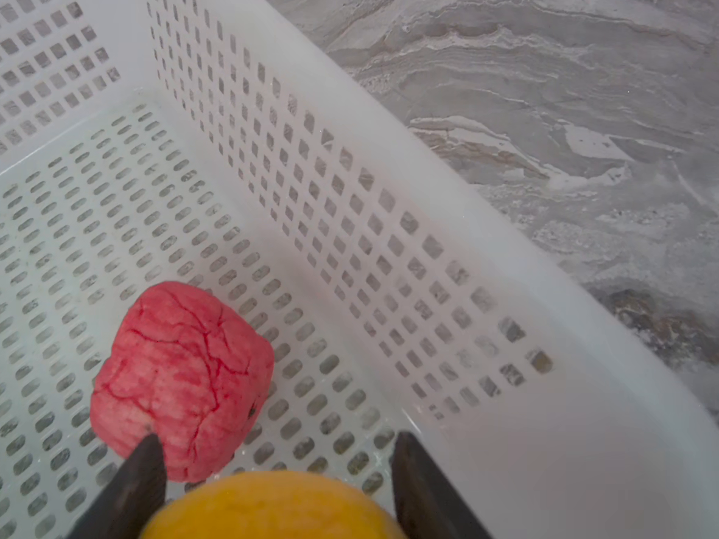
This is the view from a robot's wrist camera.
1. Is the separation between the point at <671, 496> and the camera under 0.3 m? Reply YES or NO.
YES
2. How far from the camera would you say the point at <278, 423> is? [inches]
Approx. 7.9 in
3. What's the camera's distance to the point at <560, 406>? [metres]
Approx. 0.138 m
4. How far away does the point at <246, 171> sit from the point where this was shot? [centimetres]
Approx. 21.2 cm
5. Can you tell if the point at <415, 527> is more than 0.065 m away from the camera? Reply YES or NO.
YES
